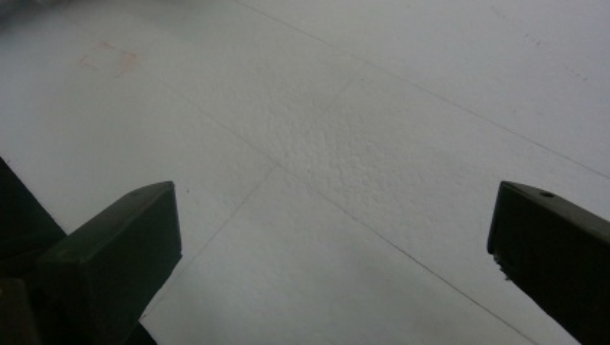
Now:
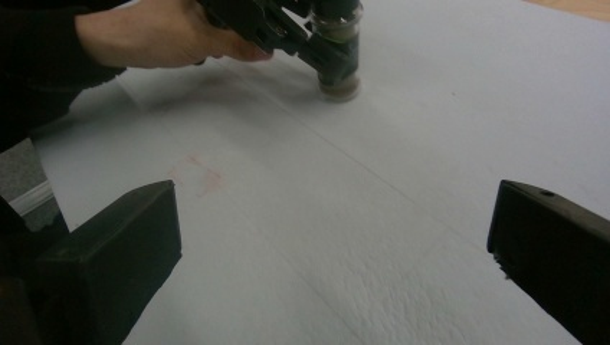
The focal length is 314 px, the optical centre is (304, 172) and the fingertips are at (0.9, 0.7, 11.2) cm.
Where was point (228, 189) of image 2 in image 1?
[146, 66]
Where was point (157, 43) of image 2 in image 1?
out of view
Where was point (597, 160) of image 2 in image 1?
out of view
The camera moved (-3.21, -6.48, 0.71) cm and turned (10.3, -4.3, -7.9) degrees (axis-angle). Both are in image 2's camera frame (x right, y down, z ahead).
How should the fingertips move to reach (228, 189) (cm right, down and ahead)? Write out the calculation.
Match in image 1: (146, 66)
Lens distortion: small
With the camera's turn undone = (146, 66) rotated by (-10.3, 4.3, 7.9) degrees = (192, 111)
Shift in y = 111 - 189 = -78 px
Pixels from centre = 111 - 172 = -61 px
Depth = (focal length * move down - pixels from centre * move ahead) / shift = (314 * (-6.48) - (-61) * 0.71) / (-78) = (-2034.72 - (-43.31)) / (-78) = -1991.41 / (-78) = 25.5 cm
Right of the camera = (x - centre x) * depth / focal length = (228 - 304) * 25.5 / 314 = -6.2 cm
Down from the camera = (y - centre y) * depth / focal length = (189 - 172) * 25.5 / 314 = 1.4 cm
Offset = (right, down, depth) - fingertips = (-6.2, 1.4, 25.5) - (0.9, 0.7, 11.2) = (-7.1, 0.7, 14.3) cm
Would the fingertips close on that exact spot? no
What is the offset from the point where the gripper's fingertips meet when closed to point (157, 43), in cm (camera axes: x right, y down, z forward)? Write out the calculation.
Match in image 1: out of view, so can't triangulate
Depth by eye ≈ 24.4 cm
Right of the camera = (x - centre x) * depth / focal length = (157 - 304) * 24.4 / 314 = -11.4 cm
Down from the camera = (y - centre y) * depth / focal length = (43 - 172) * 24.4 / 314 = -10.0 cm
Offset = (right, down, depth) - fingertips = (-11.4, -10.0, 24.4) - (0.9, 0.7, 11.2) = (-12.3, -10.7, 13.2) cm
Would the fingertips close on that exact spot? no
